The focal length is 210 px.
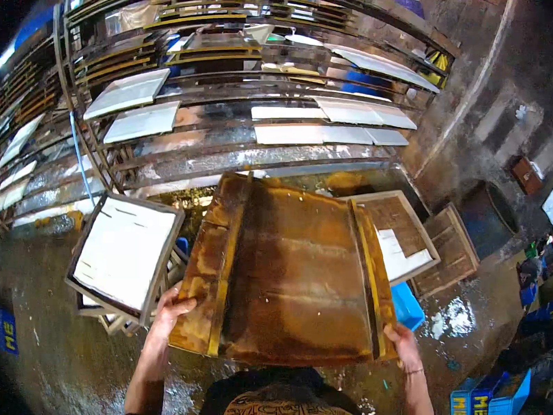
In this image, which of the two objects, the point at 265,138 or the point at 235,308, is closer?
the point at 235,308

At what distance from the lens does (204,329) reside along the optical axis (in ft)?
1.07

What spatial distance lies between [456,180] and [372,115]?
1214mm

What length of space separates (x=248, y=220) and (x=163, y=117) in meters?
1.09

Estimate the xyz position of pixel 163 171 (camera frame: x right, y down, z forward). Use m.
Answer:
(-1.118, -0.353, 1.875)

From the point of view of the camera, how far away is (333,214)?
2.104 feet

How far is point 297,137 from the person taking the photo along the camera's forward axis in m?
1.60

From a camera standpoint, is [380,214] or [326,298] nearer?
[326,298]

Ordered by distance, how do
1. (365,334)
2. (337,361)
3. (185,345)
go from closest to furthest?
(185,345), (337,361), (365,334)

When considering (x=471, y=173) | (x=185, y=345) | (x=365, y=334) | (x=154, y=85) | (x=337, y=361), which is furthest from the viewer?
(x=471, y=173)

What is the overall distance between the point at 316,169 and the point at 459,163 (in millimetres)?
1587

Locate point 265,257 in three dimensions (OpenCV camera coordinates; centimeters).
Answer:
(-2.5, 11.1, 46.9)

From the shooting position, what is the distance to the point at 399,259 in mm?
1050

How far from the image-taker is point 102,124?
1140 mm

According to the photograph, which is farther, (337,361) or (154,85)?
(154,85)

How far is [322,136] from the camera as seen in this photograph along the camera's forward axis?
5.504 feet

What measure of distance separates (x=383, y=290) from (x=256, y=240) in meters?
0.35

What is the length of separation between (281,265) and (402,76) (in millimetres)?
1522

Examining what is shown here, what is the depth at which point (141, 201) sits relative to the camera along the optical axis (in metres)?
1.05

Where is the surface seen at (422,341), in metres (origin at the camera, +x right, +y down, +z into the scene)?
(1.167, 1.092, 1.168)

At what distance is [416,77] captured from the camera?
1180 mm

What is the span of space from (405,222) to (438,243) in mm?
504

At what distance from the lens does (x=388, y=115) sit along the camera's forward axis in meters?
1.54
